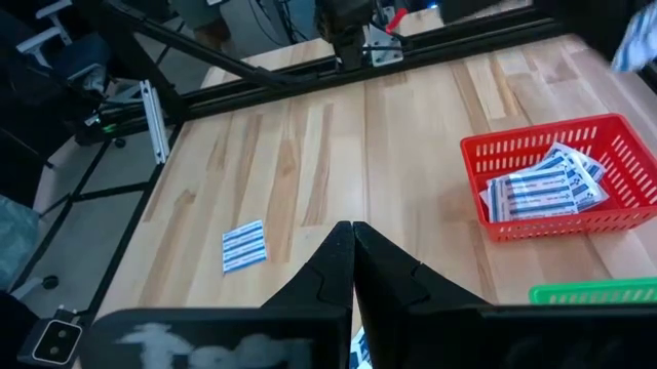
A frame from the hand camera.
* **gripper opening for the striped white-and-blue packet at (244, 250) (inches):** 2.4
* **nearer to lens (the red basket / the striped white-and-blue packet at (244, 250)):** red basket
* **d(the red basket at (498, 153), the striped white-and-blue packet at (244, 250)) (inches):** 13.0
